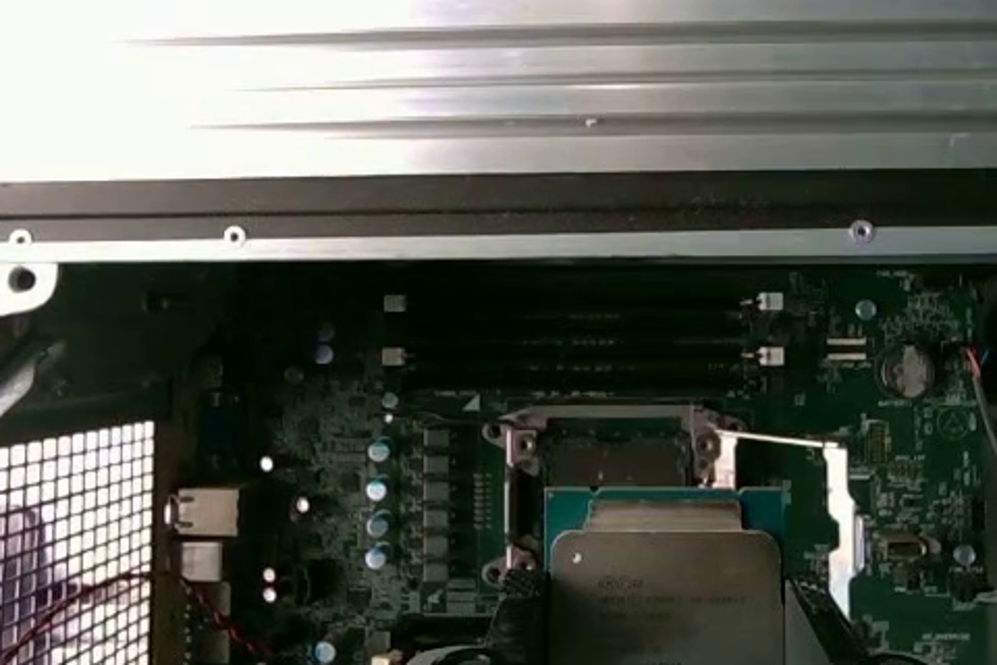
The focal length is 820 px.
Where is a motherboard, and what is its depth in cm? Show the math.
Location: (414, 410)
Edge pixels: (198, 476), (981, 481)
Size in the image = √((981 − 198)² + (481 − 476)²) = 783 px
Real size ≈ 30.3 cm
Depth = focal length × real size / size in the image = 820 × 30.3 / 783 = 31.7 cm
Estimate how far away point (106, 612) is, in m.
0.269
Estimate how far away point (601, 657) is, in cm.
14.4
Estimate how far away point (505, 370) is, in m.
0.325
